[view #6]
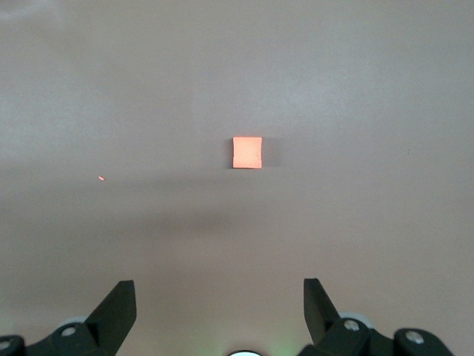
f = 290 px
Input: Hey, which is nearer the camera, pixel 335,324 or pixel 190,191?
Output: pixel 335,324
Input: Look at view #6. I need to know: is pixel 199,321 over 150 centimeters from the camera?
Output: nope
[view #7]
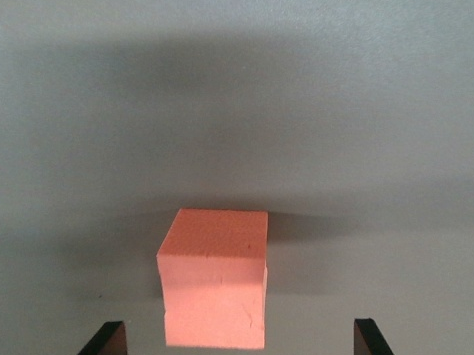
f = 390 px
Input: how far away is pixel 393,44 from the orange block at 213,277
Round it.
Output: 17 centimeters
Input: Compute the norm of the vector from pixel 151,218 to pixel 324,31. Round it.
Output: 17 centimeters
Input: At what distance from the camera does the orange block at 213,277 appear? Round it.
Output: 22 centimeters
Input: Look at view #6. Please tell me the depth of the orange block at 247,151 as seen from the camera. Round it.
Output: 60 centimeters
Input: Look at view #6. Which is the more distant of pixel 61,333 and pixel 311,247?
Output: pixel 311,247
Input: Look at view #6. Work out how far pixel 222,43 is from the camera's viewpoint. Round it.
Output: 61 centimeters
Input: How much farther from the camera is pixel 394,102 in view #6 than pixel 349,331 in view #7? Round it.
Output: 31 centimeters
